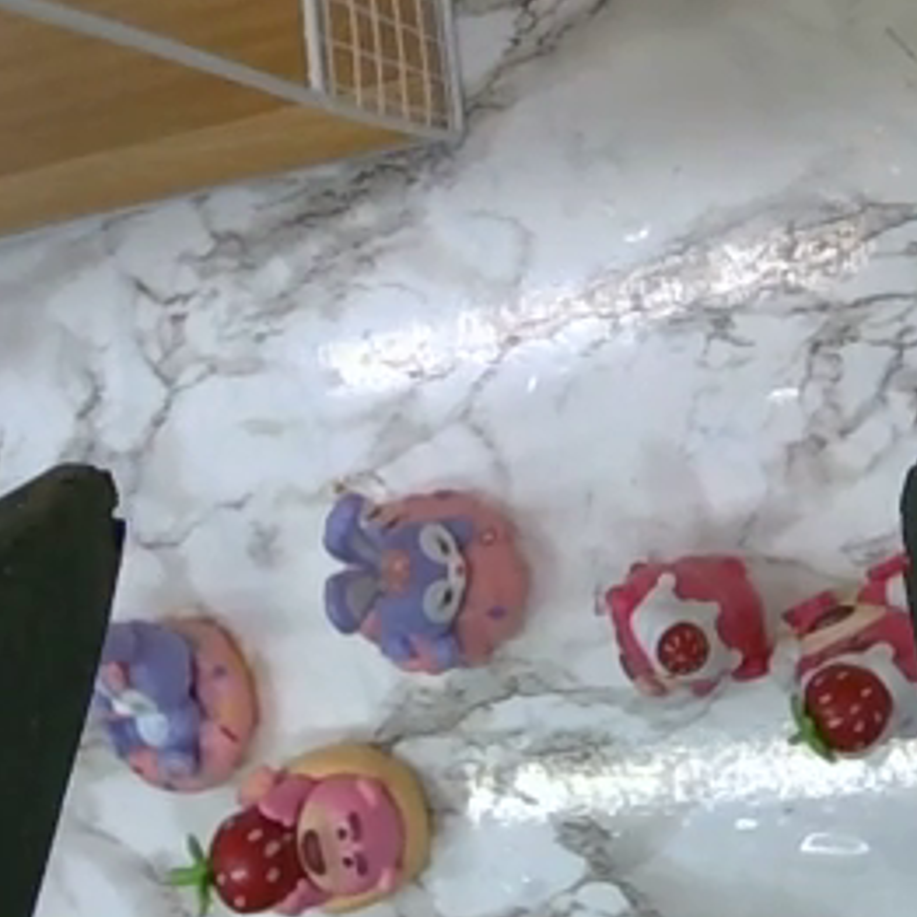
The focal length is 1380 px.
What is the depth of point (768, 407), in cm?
40.9
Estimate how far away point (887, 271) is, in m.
0.395
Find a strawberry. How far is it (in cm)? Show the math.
Pixel: (841, 708)
Opposite edges: (808, 743), (875, 677)
Span in the image = sqrt((875 - 808)**2 + (743 - 677)**2) = 94 px
Actual span ~ 2.3 cm
Distance from the camera = focal length * actual span / span in the image = 1380 * 2.3 / 94 = 33.8 cm
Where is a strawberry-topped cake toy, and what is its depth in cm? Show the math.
Pixel: (327, 831)
Opposite edges: (177, 881), (424, 802)
Span in the image = sqrt((424 - 177)**2 + (881 - 802)**2) = 259 px
Actual span ~ 8.0 cm
Distance from the camera = focal length * actual span / span in the image = 1380 * 8.0 / 259 = 42.6 cm
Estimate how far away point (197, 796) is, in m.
0.496
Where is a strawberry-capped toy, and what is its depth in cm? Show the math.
Pixel: (684, 614)
Opposite edges: (672, 561), (706, 690)
Span in the image = sqrt((706 - 672)**2 + (690 - 561)**2) = 133 px
Actual span ~ 3.5 cm
Distance from the camera = focal length * actual span / span in the image = 1380 * 3.5 / 133 = 36.3 cm
